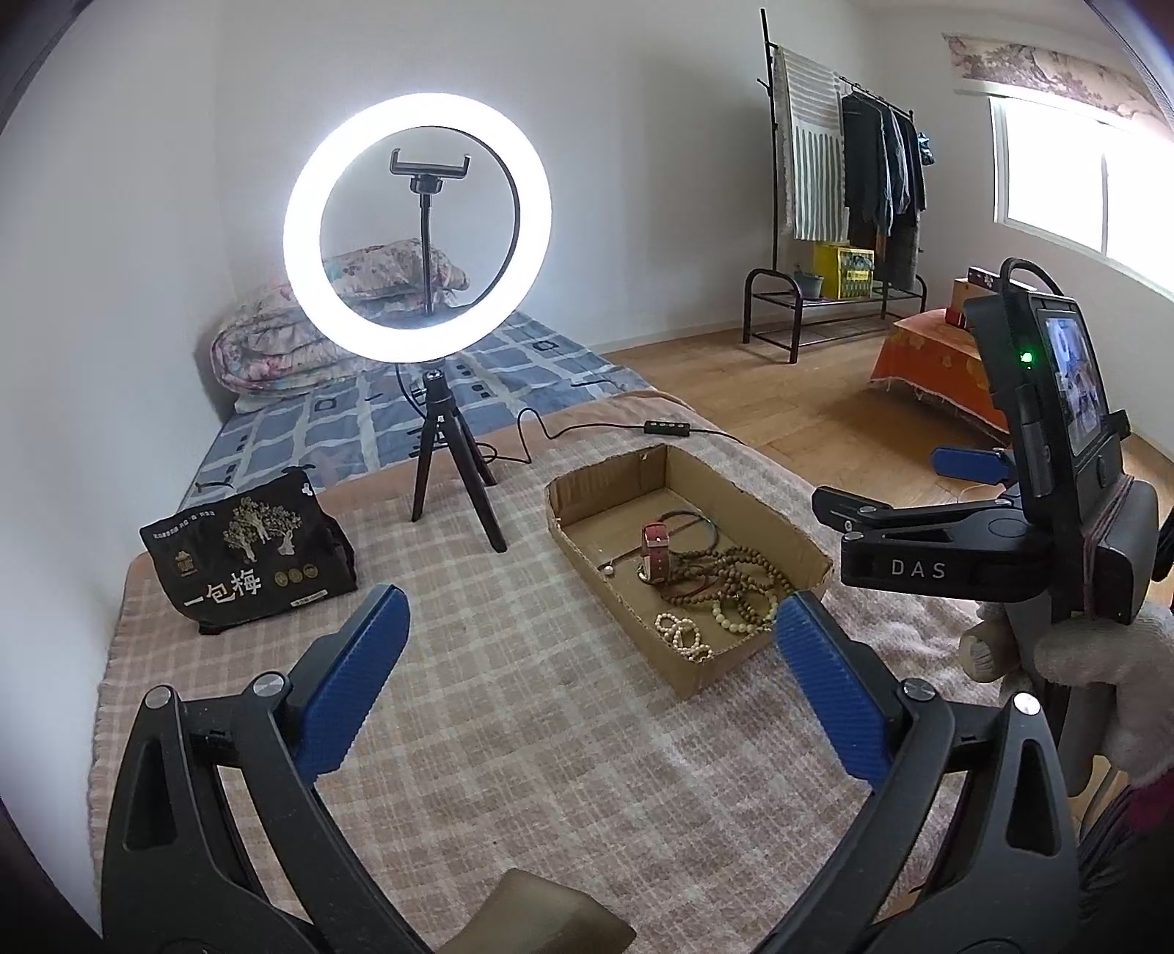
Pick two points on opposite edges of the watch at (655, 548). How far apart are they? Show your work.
Actual span ≈ 5.8 cm
Edge pixels: (655, 522), (655, 585)
Span in the image = 585 − 522 = 63 px
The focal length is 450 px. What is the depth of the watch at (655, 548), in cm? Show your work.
Distance = focal length × actual span ÷ span in the image = 450 × 5.8 ÷ 63 = 41.4 cm
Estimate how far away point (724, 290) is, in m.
2.13
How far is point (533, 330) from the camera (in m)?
1.29
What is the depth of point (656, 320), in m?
2.05
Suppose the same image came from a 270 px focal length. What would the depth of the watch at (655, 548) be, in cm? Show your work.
Distance = focal length × actual span ÷ span in the image = 270 × 5.8 ÷ 63 = 24.9 cm
